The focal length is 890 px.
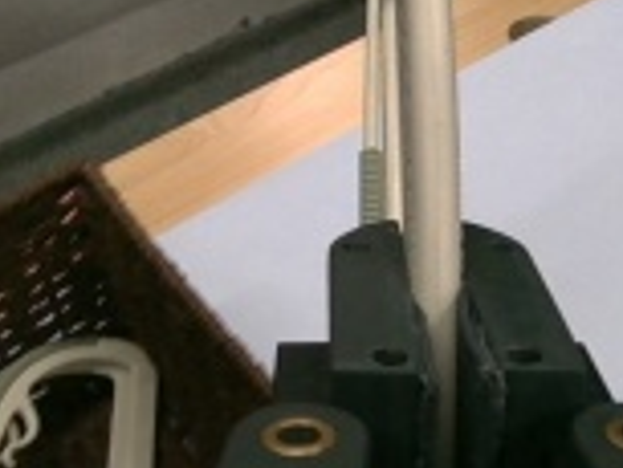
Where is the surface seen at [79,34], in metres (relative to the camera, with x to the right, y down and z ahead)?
(-0.452, -0.390, 1.742)

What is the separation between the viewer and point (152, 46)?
1698 mm

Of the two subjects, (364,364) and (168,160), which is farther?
(168,160)

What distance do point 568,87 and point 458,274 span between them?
1.653ft

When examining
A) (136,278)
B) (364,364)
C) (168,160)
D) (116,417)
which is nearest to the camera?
(364,364)

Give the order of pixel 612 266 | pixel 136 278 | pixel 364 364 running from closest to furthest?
pixel 364 364 < pixel 136 278 < pixel 612 266

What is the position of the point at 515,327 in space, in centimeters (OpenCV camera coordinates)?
(2.0, 0.9, 8.6)

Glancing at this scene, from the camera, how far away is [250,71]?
5.341 feet

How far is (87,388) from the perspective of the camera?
1.359 ft

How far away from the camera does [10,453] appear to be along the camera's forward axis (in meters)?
0.380

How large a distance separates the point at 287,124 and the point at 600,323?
247 millimetres

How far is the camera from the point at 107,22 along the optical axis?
176.7cm

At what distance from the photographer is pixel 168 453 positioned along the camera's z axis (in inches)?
15.15

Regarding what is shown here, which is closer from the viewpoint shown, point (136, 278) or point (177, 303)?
point (177, 303)

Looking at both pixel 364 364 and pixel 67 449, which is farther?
pixel 67 449

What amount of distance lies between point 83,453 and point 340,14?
4.813ft

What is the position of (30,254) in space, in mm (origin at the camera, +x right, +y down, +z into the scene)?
(-112, 8, 357)

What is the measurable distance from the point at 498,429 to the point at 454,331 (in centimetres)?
1.4

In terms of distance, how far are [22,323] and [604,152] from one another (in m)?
0.339

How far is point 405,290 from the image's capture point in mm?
92

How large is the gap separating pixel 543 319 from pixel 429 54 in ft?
0.095

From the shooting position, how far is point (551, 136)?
53.0 cm

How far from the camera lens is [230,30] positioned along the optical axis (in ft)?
5.670
